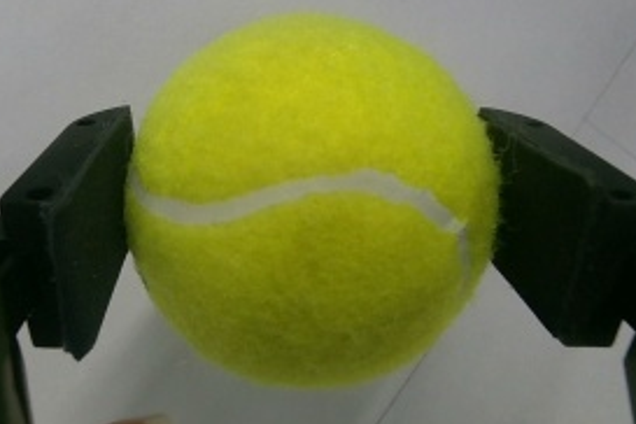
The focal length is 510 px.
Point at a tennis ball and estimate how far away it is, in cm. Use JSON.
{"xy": [313, 182], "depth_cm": 7.9}
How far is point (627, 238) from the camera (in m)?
0.075
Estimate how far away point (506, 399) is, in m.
0.155
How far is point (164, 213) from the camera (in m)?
0.088
